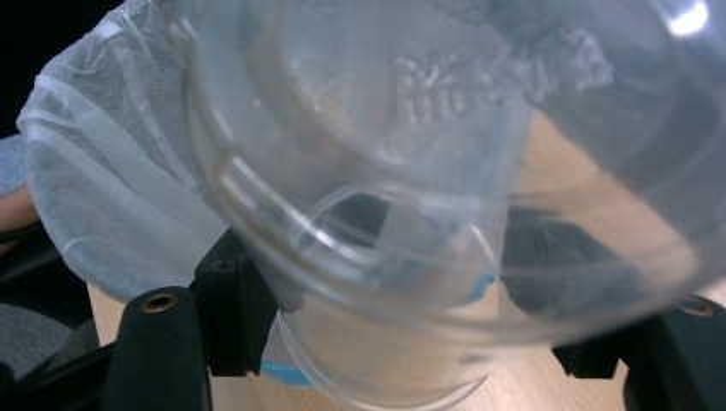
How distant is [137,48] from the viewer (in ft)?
0.740

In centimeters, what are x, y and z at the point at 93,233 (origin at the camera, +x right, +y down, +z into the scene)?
(-11.6, 1.2, 15.9)

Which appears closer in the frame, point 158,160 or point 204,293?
point 204,293

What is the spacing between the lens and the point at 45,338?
1041mm

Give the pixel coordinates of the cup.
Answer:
[446,197]

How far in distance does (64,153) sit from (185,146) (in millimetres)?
101

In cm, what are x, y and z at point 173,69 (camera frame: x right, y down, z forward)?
(-12.8, -9.2, 25.2)

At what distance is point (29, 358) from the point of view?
1.023 metres

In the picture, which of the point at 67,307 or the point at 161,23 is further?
the point at 67,307

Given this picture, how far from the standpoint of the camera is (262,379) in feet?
1.201

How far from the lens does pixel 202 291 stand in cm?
6.8

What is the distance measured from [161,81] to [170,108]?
20 millimetres

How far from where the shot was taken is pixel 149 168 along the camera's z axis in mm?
235

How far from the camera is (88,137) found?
19.4cm

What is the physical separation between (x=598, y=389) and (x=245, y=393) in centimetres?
33.5

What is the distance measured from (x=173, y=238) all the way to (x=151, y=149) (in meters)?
0.064

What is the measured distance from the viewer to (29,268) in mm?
417

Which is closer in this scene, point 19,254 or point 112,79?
point 112,79
